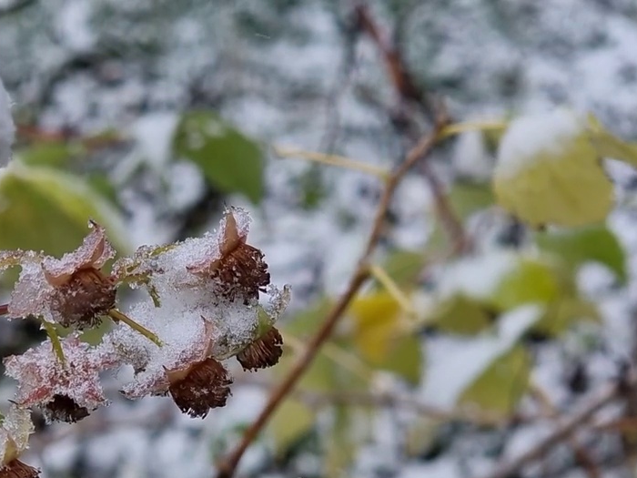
What is the depth value of the cluster of buds near (154, 328) in centimeters? No need to be exact.
=> 22
How far off is the dried brown flower bud near (238, 264) from whoever took this picture in centimeters? No need to be exact.
=> 22
Tell me the distance from the viewpoint to the surface at (75, 360). Answer in centimeters. No need to be exact.
=> 22
What's the distance to the surface at (200, 315) from the camera position in centimeters? No need to be exact.
=> 22
Estimate how far from the lens the surface at (63, 352) is. Answer in centimeters. No need to be exact.
=> 22
